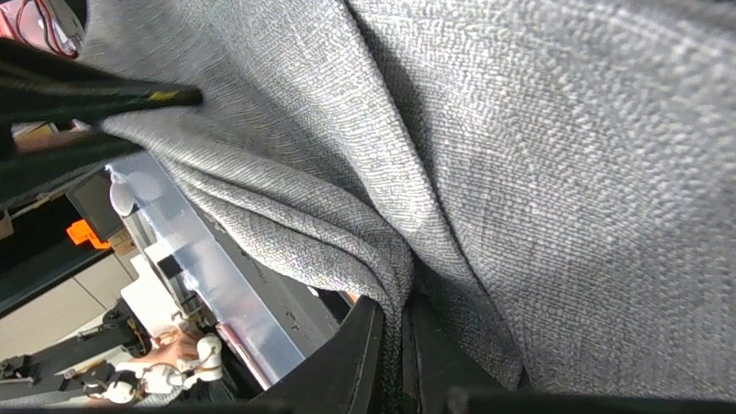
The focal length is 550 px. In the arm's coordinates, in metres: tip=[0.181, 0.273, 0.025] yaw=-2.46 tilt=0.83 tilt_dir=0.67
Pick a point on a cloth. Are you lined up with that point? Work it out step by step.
Cloth: at (585, 131)
Spot straight below the gripper: (417, 279)
Error right in the image ≈ 0.032 m
Error up in the image ≈ 0.070 m
Image right, in the arm's axes = (cos(yaw), sin(yaw)) = (cos(-2.46), sin(-2.46)) = (-0.777, -0.630)
Image up, in the arm's axes = (-sin(yaw), cos(yaw)) = (0.630, -0.777)
Move = error right × image right + error up × image up = 0.032 × (-0.777, -0.630) + 0.070 × (0.630, -0.777) = (0.019, -0.075) m
Goal = tip + move = (0.181, 0.273) + (0.019, -0.075) = (0.200, 0.198) m
Distance to move = √(0.019² + (-0.075)²) = 0.077 m
Lined up (within 0.02 m)? 0.077 ≥ 0.02, so no
